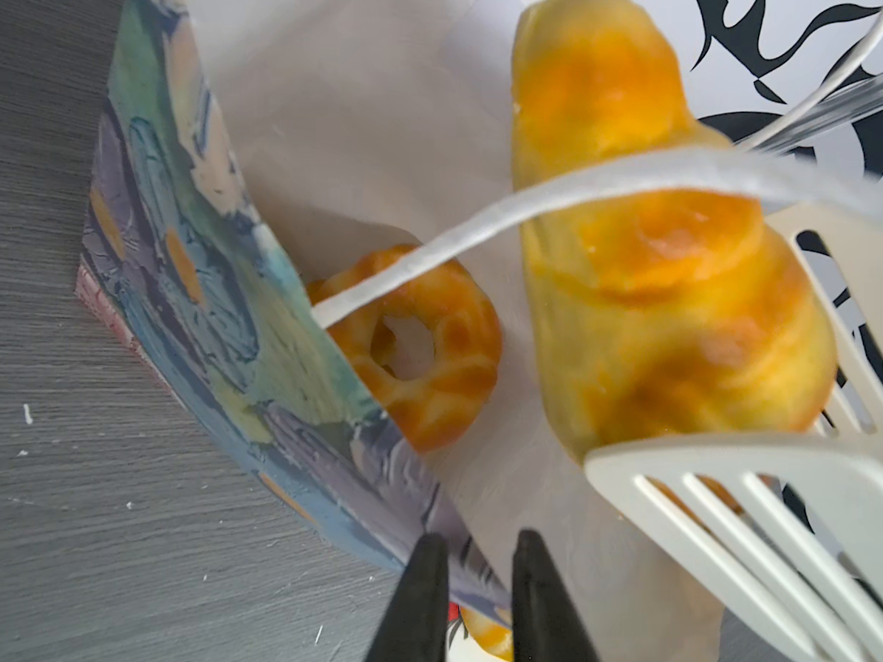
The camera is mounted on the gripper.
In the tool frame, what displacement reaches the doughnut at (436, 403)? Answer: The hand-frame displacement from the fingertips to the doughnut at (436, 403) is 1.6 cm to the left, 8.3 cm down and 14.7 cm forward.
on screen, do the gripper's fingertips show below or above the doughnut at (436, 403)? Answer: In the photo, the gripper's fingertips are below the doughnut at (436, 403).
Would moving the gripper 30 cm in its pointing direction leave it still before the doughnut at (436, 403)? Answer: no
